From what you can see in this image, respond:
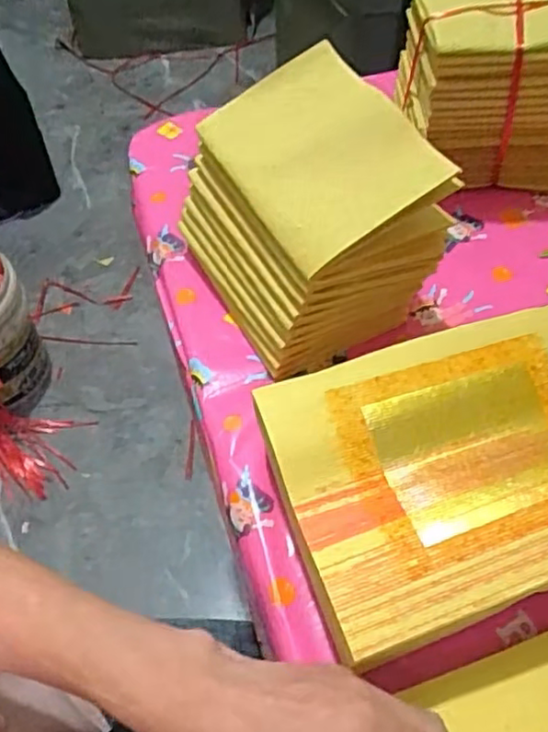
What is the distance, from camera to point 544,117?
1.694ft

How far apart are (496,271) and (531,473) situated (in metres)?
0.233

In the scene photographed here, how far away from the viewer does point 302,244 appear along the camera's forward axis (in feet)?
1.331

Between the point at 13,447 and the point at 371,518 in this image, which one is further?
the point at 13,447

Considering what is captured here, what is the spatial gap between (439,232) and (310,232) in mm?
89

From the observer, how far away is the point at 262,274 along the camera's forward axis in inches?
17.80

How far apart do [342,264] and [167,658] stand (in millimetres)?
239

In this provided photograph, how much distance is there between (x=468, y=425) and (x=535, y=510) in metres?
0.062

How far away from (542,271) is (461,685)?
33.6 centimetres

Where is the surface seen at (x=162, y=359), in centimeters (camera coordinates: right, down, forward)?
(-23.3, -1.3, 139.3)

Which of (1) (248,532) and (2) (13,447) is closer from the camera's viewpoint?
(1) (248,532)

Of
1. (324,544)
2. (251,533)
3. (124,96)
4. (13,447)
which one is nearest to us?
(324,544)

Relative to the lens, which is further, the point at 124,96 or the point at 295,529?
the point at 124,96

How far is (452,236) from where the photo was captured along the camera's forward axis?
1.780ft

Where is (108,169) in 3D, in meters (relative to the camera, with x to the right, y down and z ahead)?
(-0.425, -0.506, 1.738)

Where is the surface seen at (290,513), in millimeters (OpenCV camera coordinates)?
(9, 80, 354)

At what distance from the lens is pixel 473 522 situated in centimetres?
33.6

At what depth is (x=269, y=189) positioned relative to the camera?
1.428 feet

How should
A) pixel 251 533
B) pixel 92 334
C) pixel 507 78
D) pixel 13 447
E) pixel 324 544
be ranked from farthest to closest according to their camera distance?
pixel 92 334, pixel 13 447, pixel 507 78, pixel 251 533, pixel 324 544

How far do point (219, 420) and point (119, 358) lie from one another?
101.0 centimetres

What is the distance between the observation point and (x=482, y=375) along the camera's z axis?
0.387 metres

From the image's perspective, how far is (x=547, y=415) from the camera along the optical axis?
0.380 meters

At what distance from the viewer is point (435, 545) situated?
33.0cm
